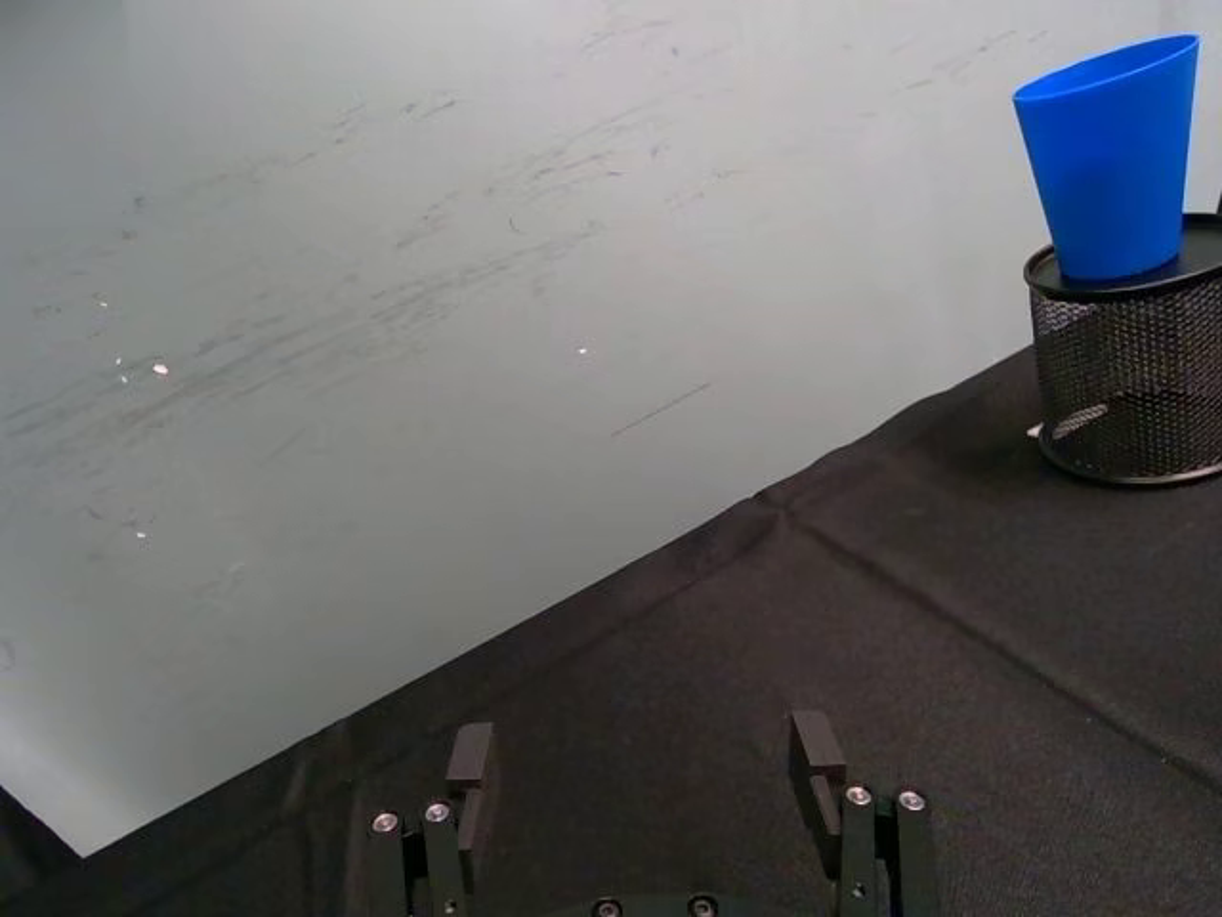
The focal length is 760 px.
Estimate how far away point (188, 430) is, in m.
0.597
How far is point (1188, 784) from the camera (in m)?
0.218
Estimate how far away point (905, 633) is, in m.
0.310
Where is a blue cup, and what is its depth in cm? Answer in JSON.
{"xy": [1112, 157], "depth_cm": 28.7}
